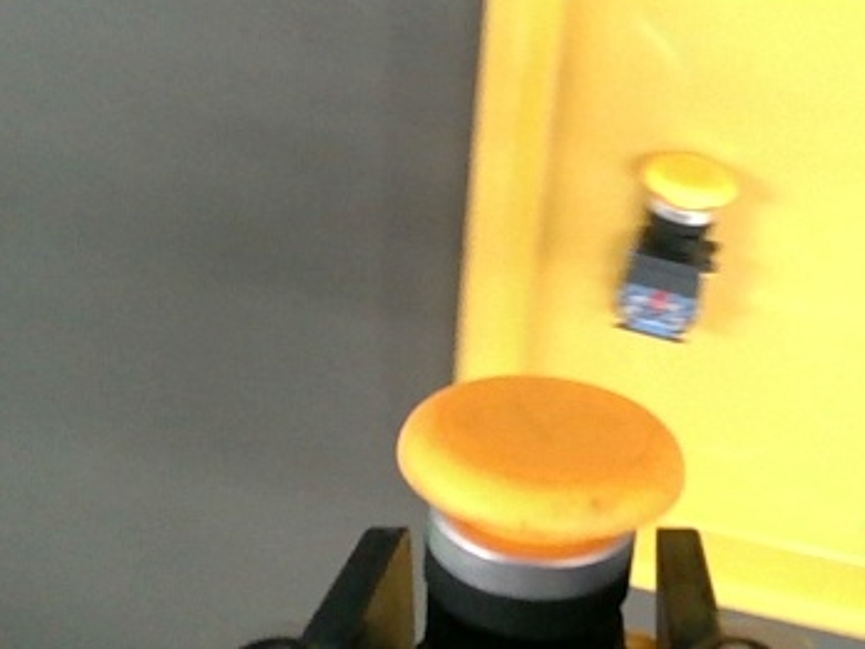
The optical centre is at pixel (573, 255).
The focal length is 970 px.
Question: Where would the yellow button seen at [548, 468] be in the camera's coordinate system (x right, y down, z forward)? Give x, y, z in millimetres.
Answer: (-3, 27, 123)

